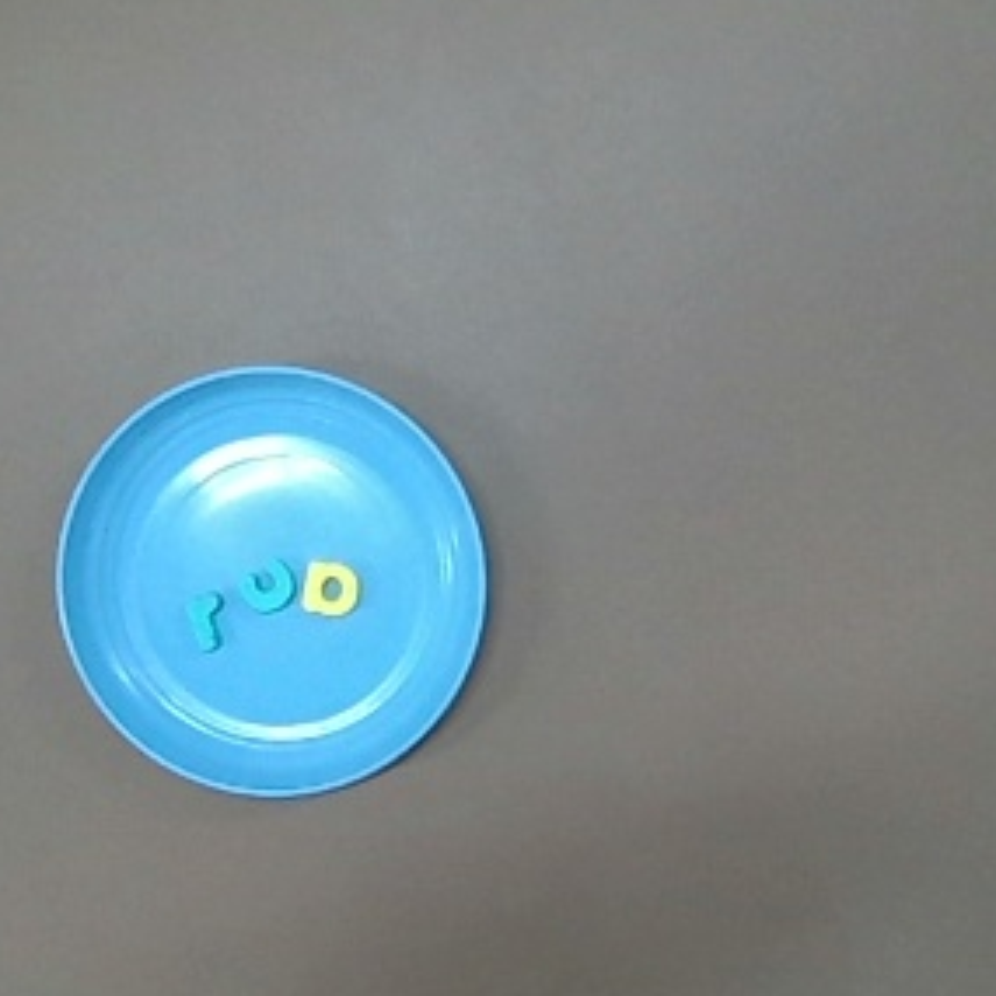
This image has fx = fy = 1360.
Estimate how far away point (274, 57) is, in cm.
62.1
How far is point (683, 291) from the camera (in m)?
0.625
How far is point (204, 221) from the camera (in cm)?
63.0
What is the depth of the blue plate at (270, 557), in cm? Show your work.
Physical span ≈ 19.8 cm
Edge pixels: (272, 368), (272, 795)
Apparent span = 795 − 368 = 427 px
Distance from the camera = focal length × physical span ÷ apparent span = 1360 × 19.8 ÷ 427 = 63.1 cm
